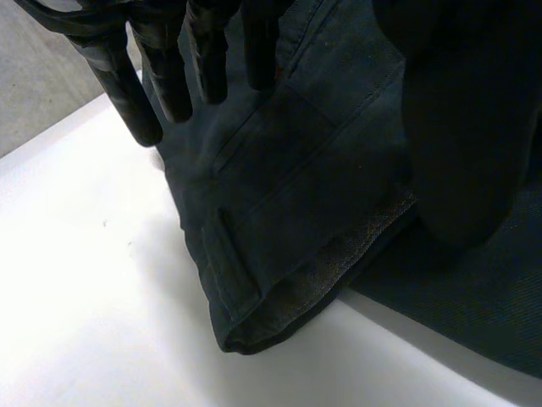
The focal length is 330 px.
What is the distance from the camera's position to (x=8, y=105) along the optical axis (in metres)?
0.59

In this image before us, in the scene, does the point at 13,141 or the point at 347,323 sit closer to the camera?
the point at 347,323

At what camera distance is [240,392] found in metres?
0.20

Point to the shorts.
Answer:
(288, 187)

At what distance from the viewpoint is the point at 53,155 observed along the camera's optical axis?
49.9cm

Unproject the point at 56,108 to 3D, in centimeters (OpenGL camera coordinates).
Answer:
(-42.2, 19.2, -64.4)

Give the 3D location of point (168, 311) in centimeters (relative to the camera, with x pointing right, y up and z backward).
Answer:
(-7.6, -7.8, -24.6)

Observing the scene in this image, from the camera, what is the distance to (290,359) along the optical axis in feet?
0.66

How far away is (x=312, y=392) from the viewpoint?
185mm

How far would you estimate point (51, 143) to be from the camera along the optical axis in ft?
1.78

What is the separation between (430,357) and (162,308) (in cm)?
18.3

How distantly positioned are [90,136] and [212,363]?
42.9 cm

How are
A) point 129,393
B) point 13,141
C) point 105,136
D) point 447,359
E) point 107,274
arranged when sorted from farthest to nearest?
point 13,141, point 105,136, point 107,274, point 129,393, point 447,359

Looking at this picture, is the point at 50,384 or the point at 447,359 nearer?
the point at 447,359

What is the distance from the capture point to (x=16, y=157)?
0.56 metres

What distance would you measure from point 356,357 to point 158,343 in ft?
0.44

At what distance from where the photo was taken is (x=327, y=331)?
204 millimetres

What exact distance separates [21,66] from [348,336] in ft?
2.35
